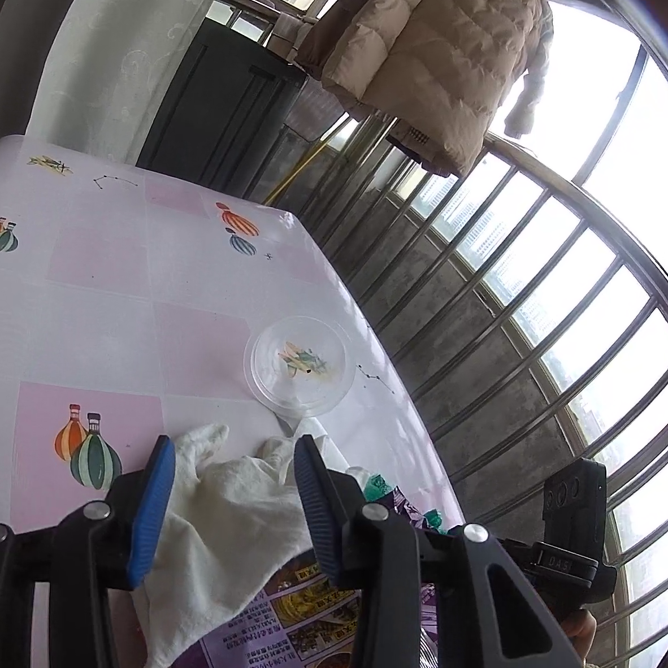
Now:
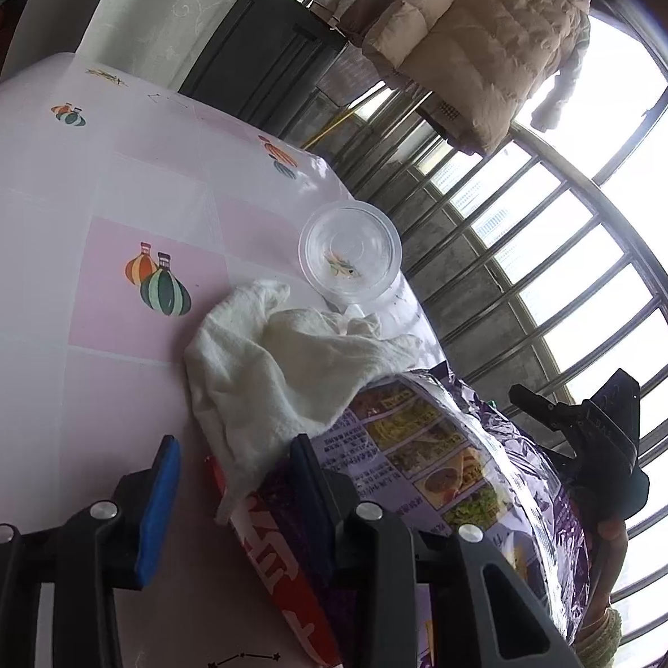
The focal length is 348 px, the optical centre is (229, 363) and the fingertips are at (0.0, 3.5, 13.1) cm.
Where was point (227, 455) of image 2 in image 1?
[148, 634]
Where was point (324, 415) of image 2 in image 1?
[235, 600]
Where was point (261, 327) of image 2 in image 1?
[192, 488]
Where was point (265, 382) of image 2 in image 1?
[183, 566]
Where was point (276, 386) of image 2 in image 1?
[192, 571]
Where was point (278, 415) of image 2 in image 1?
[187, 608]
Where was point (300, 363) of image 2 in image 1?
[227, 531]
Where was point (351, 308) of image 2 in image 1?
[305, 422]
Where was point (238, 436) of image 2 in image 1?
[156, 619]
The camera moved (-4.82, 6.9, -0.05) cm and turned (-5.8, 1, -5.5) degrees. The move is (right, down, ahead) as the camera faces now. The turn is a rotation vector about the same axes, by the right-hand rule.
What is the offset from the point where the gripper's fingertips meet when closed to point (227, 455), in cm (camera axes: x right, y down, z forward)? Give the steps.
Same point in image 1: (148, 634)
Lens distortion: too large to triangulate
Depth ≈ 12.8 cm
Right of the camera = (x - centre x) * depth / focal length = (227 - 229) * 12.8 / 348 = -0.1 cm
Down from the camera = (y - centre y) * depth / focal length = (455 - 363) * 12.8 / 348 = 3.4 cm
From the fingertips = (right, down, depth) - fingertips = (-0.1, 3.4, 12.8) - (0.0, 3.5, 13.1) = (-0.1, -0.1, -0.3) cm
Would closing now pinch that exact spot? yes
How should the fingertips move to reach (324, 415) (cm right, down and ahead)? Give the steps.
Same point in image 1: (235, 600)
Lens distortion: too large to triangulate
Depth ≈ 13.5 cm
Right of the camera = (x - centre x) * depth / focal length = (324 - 229) * 13.5 / 348 = 3.7 cm
Down from the camera = (y - centre y) * depth / focal length = (415 - 363) * 13.5 / 348 = 2.0 cm
From the fingertips = (right, down, depth) - fingertips = (3.7, 2.0, 13.5) - (0.0, 3.5, 13.1) = (3.7, -1.5, 0.4) cm
Would closing now pinch that exact spot? maybe
